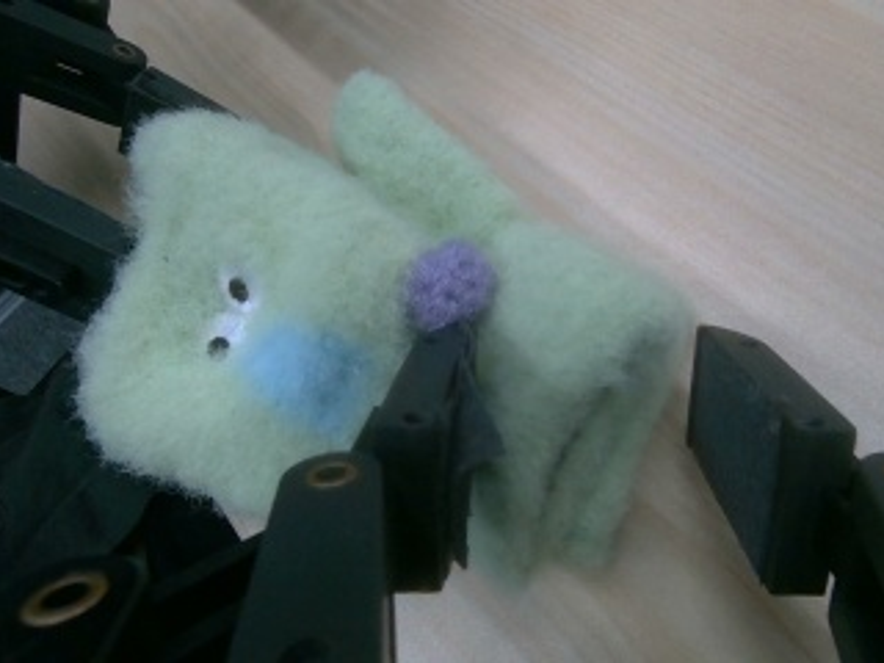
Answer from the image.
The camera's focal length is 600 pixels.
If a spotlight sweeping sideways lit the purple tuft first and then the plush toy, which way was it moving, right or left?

Left.

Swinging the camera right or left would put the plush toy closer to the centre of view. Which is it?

Left.

